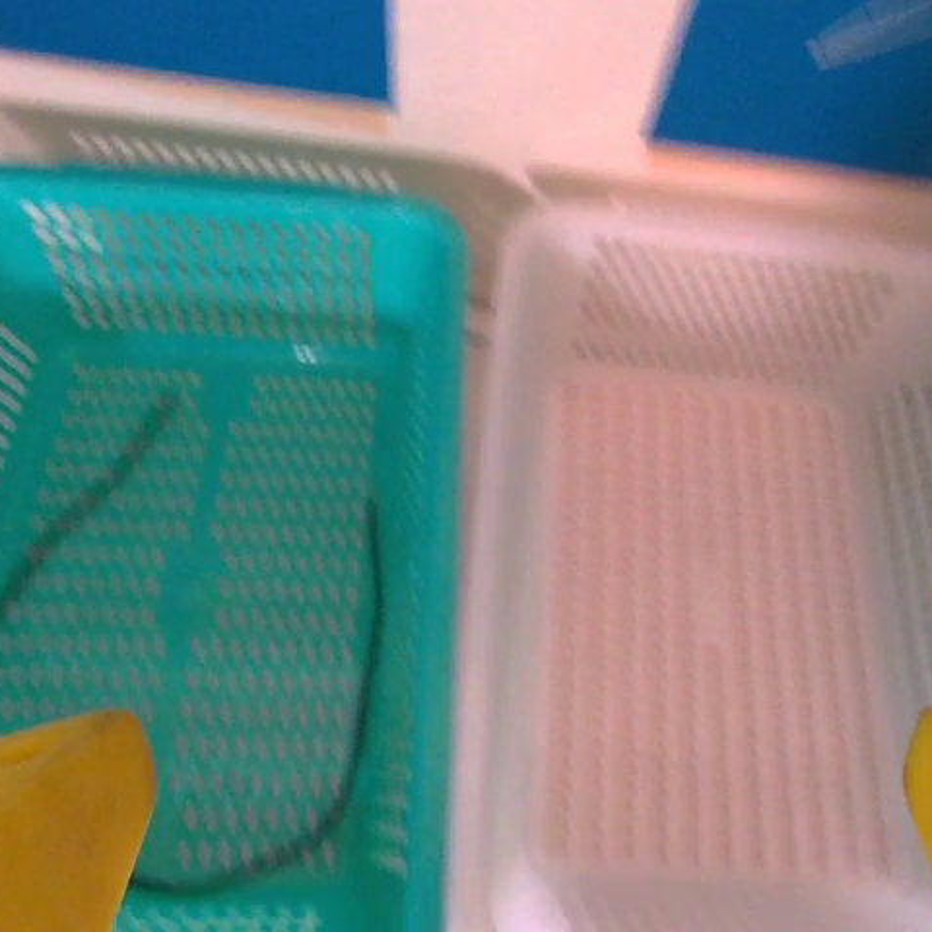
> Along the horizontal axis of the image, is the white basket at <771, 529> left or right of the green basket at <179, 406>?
Right.
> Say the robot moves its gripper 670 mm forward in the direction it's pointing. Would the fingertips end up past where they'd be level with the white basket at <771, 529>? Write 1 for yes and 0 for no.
1
